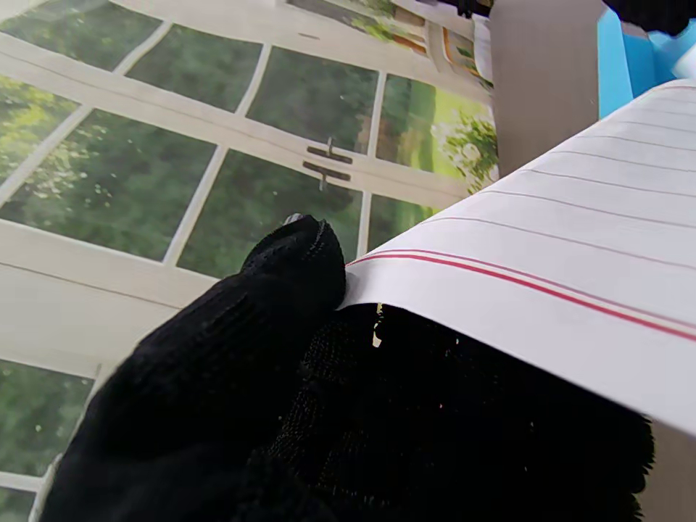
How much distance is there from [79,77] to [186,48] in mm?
163

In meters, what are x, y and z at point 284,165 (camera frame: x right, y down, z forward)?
(-0.086, -0.128, 0.545)

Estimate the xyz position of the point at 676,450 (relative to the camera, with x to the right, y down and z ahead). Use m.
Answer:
(0.219, 0.126, 0.253)

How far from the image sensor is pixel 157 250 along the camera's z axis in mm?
431

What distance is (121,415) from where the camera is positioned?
6.0cm

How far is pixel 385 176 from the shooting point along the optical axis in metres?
0.586

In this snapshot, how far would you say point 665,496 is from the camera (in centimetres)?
25.3

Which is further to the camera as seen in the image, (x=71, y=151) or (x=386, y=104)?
(x=386, y=104)

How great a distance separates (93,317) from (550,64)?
62.9 cm

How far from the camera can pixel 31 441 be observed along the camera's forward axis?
321 millimetres

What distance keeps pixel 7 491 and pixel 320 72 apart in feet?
2.118

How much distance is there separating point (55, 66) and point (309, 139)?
32.7cm

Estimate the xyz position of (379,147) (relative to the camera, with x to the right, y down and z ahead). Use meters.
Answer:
(0.048, -0.172, 0.611)

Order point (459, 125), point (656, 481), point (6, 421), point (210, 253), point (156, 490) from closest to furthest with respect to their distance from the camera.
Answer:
1. point (156, 490)
2. point (656, 481)
3. point (6, 421)
4. point (210, 253)
5. point (459, 125)

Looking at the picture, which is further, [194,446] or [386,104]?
[386,104]

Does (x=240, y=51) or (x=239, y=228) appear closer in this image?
(x=239, y=228)

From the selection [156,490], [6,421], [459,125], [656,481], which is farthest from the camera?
[459,125]

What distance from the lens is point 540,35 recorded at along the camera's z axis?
0.591 meters

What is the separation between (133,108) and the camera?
1.685 ft

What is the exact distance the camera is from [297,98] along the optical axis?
2.024 feet

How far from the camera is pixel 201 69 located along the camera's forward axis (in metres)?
0.591

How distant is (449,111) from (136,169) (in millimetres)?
501

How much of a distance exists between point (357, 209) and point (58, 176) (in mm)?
342
